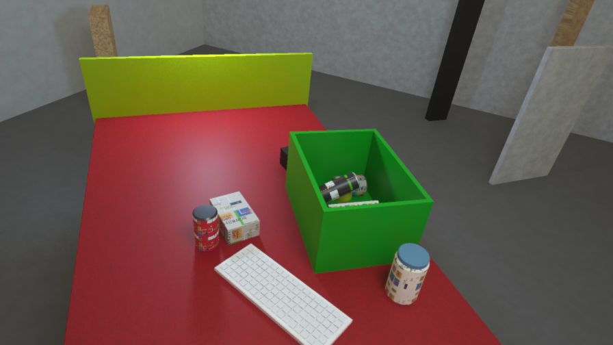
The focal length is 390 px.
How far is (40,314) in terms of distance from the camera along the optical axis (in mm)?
1719

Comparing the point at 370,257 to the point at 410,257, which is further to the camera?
the point at 370,257

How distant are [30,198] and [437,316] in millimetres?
2401

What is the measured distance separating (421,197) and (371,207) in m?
0.167

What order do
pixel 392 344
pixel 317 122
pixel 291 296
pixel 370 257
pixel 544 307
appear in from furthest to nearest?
pixel 544 307 → pixel 317 122 → pixel 370 257 → pixel 291 296 → pixel 392 344

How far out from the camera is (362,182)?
1327 millimetres

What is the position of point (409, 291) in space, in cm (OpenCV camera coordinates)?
(25.6, 29.5, 97.3)

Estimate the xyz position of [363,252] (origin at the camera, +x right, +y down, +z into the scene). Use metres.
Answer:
(0.156, 0.219, 1.067)

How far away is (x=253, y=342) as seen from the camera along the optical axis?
884 mm

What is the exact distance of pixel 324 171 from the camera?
53.89 inches

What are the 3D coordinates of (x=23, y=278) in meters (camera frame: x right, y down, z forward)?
(-1.349, 0.504, 1.866)

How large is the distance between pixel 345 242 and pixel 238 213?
33.5 centimetres

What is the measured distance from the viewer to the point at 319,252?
102.2 centimetres

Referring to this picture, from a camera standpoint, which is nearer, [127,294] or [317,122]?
[127,294]

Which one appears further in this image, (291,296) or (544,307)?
(544,307)

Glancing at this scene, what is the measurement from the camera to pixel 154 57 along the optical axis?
1612mm

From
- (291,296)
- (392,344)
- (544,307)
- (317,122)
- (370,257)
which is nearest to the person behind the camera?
(392,344)

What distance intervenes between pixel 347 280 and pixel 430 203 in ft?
0.987

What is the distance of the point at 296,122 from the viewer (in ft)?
5.919

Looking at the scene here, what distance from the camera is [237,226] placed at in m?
1.108

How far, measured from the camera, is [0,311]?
5.618 ft

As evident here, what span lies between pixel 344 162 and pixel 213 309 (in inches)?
26.05

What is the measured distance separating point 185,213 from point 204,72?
0.753 m
